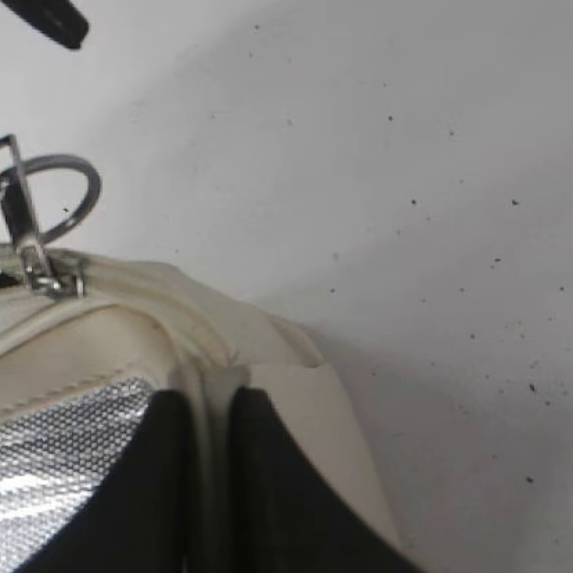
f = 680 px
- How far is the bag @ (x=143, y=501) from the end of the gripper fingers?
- Approx. 39 mm.
